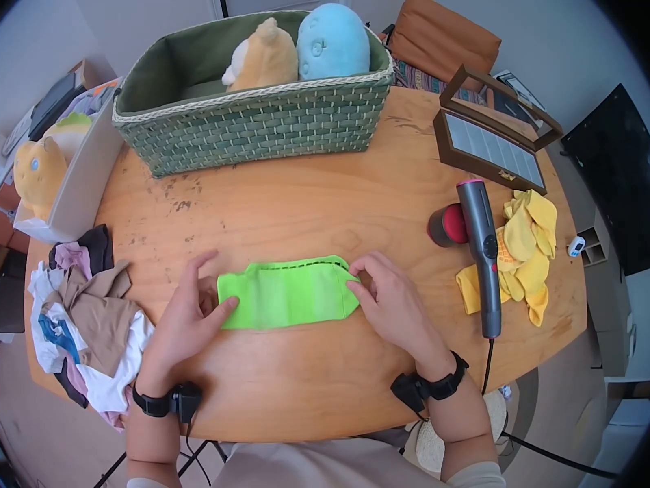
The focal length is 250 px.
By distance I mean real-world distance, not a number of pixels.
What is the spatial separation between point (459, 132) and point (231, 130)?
0.425 meters

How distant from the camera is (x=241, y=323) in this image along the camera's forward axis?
30.3 cm

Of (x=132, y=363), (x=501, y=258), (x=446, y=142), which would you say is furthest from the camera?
(x=446, y=142)

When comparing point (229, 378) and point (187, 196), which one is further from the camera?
point (187, 196)

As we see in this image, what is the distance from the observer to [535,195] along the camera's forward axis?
1.191 feet

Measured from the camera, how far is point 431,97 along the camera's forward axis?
0.511 meters

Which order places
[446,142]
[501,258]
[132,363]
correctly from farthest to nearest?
[446,142] → [501,258] → [132,363]

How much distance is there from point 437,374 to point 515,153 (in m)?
0.523

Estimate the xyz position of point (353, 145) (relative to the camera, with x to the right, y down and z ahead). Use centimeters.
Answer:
(4.9, -16.2, 38.8)

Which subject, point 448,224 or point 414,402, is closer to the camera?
point 414,402

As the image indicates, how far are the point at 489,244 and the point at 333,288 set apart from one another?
0.792 ft

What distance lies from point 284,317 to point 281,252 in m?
0.096

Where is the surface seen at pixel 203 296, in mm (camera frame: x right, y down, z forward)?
(-162, 70, 302)

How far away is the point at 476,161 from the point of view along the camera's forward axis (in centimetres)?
40.7

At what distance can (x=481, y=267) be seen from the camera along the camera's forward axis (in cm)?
31.9

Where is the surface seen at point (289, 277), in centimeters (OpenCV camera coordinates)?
(-4.9, 4.6, 33.9)

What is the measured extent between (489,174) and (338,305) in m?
0.403

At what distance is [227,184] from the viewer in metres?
0.384

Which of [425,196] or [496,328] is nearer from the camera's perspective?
[496,328]

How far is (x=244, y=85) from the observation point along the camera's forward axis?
29.1 cm

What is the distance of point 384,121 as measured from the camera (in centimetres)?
45.6

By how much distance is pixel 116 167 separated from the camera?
381 mm

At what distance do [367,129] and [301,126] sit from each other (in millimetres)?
102
